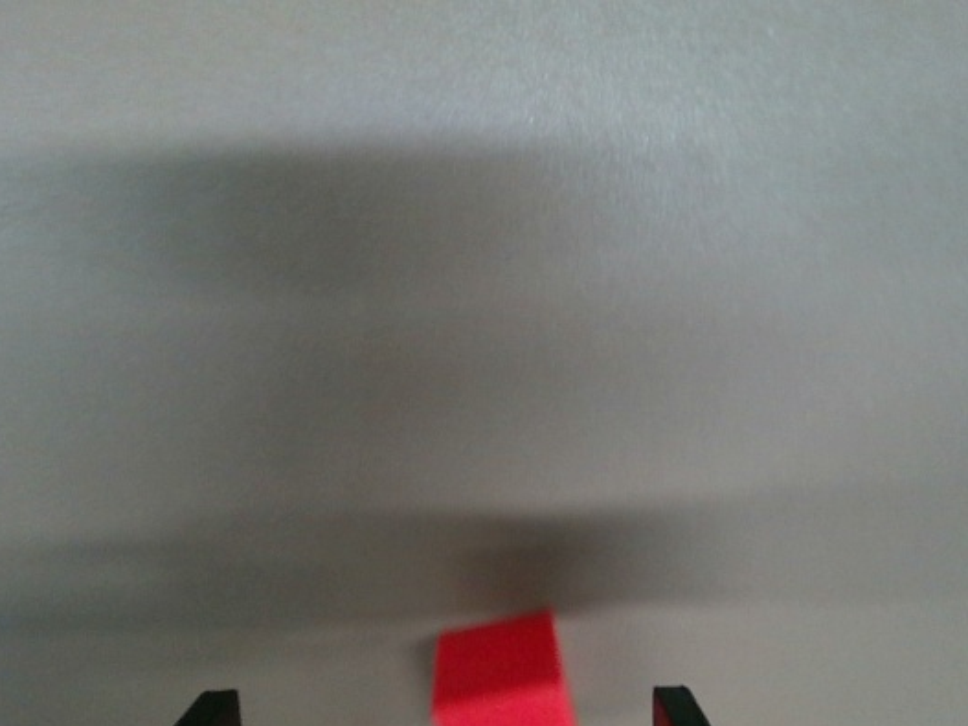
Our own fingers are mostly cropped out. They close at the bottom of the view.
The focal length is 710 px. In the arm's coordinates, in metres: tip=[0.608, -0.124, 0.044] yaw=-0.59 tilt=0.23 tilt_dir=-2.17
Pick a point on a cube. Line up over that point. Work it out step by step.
Cube: at (509, 708)
Going straight down, the gripper lands at: (456, 596)
Error right in the picture ~ 0.014 m
Error up in the picture ~ -0.016 m
Picture right, in the arm's axes = (cos(yaw), sin(yaw)) = (cos(-0.59), sin(-0.59)) = (0.831, -0.556)
Picture up, in the arm's axes = (-sin(yaw), cos(yaw)) = (0.556, 0.831)
Move = error right * picture right + error up * picture up = 0.014 * (0.831, -0.556) + (-0.016) * (0.556, 0.831) = (0.003, -0.021) m
New position = tip + move = (0.608, -0.124) + (0.003, -0.021) = (0.611, -0.145) m
Distance to move = sqrt(0.003**2 + (-0.021)**2) = 0.021 m
Lined up to begin with (within 0.02 m)? 0.021 >= 0.02, so no
